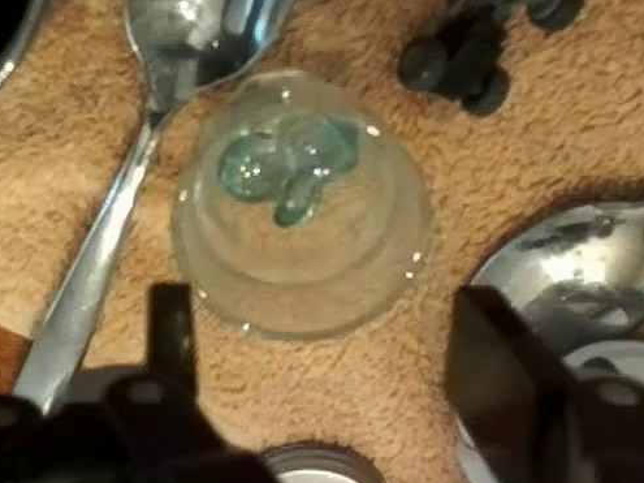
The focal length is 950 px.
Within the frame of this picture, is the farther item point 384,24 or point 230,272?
point 384,24

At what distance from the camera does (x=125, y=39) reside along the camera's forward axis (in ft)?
0.764

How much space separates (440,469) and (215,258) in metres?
0.120

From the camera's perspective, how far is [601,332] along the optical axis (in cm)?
27.5

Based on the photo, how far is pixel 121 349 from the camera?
0.269 metres

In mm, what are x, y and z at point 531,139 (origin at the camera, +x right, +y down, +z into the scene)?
(51, -25, 254)

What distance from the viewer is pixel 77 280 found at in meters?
0.254

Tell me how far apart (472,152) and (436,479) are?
10.1 cm

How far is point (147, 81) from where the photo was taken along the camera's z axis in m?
0.233

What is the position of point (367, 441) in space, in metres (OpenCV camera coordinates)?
(0.012, 0.058, 0.286)

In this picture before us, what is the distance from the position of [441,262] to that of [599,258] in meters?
0.040

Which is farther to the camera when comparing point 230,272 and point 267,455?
point 267,455

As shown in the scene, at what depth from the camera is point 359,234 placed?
0.211 metres

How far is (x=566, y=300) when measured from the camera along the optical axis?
27.1 cm

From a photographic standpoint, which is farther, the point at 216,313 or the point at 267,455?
the point at 267,455

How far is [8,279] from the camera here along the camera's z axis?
0.257 meters

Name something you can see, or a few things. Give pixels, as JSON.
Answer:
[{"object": "small clear glass cup", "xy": [306, 244]}, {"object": "bluish clear beads", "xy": [253, 165]}]

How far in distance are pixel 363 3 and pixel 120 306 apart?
0.342 ft
